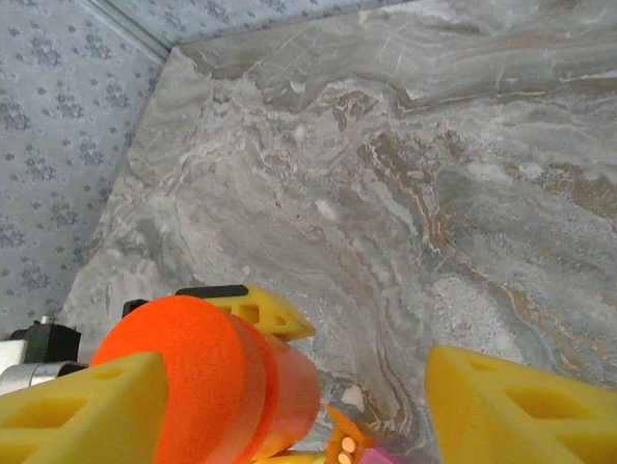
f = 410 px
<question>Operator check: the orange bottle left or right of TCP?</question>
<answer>left</answer>
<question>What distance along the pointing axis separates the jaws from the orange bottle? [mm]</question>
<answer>6 mm</answer>
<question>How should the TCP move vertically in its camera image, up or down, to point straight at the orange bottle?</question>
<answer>down</answer>
